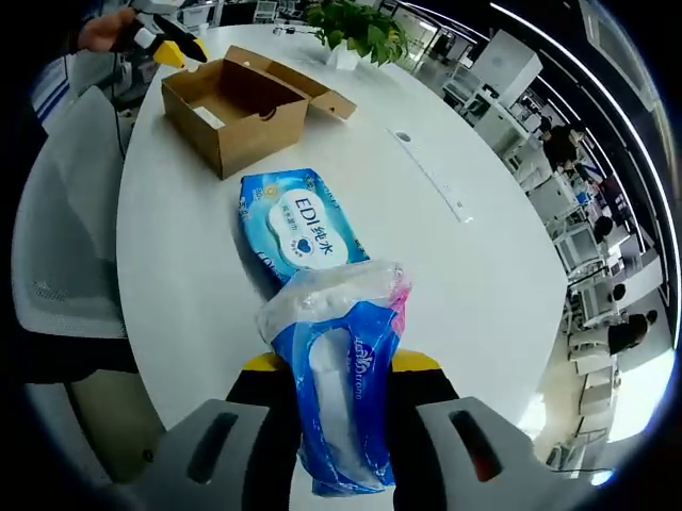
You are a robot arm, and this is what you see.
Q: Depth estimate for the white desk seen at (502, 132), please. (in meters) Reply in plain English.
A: The white desk seen at (502, 132) has a depth from the camera of 1.990 m.
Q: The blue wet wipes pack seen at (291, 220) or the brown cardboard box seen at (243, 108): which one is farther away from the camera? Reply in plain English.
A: Looking at the blue wet wipes pack seen at (291, 220) and the brown cardboard box seen at (243, 108), the one further back is the brown cardboard box.
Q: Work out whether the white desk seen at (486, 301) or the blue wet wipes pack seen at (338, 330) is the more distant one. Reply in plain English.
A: Of the white desk seen at (486, 301) and the blue wet wipes pack seen at (338, 330), the more distant from the viewpoint is the white desk.
